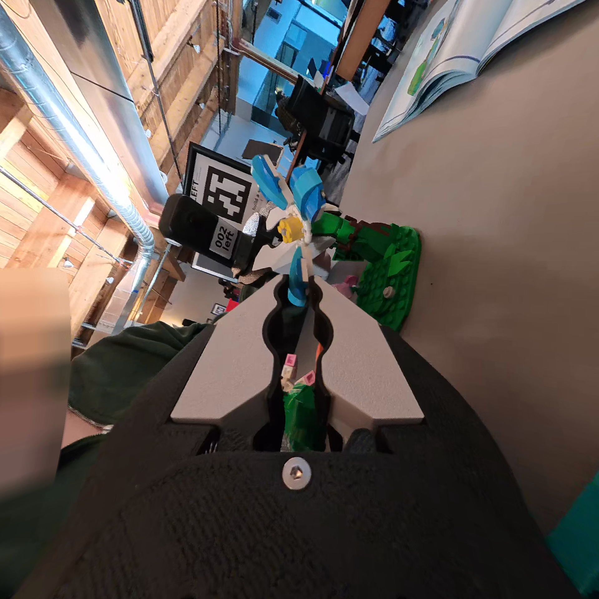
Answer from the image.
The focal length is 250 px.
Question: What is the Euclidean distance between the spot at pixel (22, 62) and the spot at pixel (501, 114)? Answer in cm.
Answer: 289.4

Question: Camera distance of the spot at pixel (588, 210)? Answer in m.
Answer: 0.082

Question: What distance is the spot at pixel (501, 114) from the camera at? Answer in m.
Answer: 0.134

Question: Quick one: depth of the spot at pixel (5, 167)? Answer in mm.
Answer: 2568

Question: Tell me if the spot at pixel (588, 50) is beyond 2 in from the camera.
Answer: Yes

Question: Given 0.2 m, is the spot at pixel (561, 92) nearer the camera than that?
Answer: Yes

